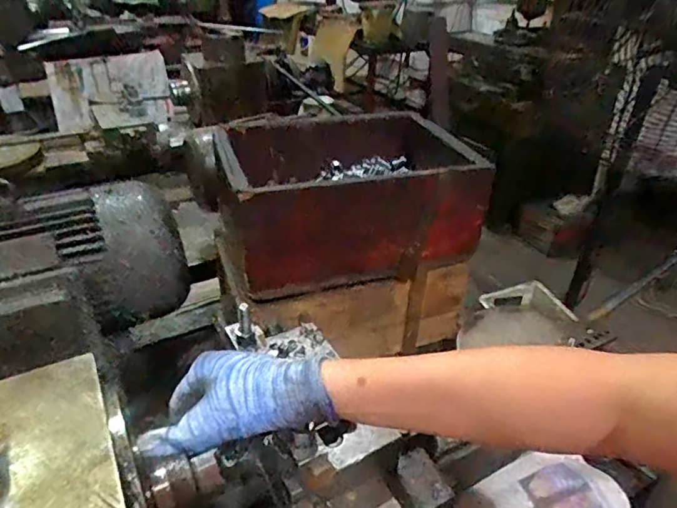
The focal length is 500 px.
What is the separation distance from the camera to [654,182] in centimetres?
240.9

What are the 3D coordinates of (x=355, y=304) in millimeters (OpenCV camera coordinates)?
(25, 73, 716)

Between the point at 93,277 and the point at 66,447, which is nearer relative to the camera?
the point at 66,447

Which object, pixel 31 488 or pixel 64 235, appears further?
pixel 64 235

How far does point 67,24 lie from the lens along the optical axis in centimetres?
243.8

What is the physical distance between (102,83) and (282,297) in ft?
7.656

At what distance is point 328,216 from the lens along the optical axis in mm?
667

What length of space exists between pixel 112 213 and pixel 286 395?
403 millimetres

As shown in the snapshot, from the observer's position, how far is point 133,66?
2.533m

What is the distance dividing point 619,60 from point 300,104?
795 mm

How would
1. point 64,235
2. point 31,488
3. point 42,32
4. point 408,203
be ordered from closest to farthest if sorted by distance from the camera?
point 31,488 < point 64,235 < point 408,203 < point 42,32

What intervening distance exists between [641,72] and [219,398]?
1.299m

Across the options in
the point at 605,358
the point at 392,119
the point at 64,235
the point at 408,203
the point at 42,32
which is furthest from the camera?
the point at 42,32

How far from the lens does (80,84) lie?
2467mm

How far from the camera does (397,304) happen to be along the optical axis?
0.748m

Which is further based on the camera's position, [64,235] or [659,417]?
[64,235]

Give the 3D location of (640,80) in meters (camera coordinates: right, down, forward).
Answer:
(0.746, -0.429, 1.240)

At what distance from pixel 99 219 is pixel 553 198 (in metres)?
2.207

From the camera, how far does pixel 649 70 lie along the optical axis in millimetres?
1189

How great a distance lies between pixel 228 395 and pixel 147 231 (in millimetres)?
363

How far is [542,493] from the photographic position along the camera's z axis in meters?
0.589

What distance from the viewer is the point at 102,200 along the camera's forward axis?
2.068ft

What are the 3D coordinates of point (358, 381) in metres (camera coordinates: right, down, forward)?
(0.014, 0.086, 0.337)
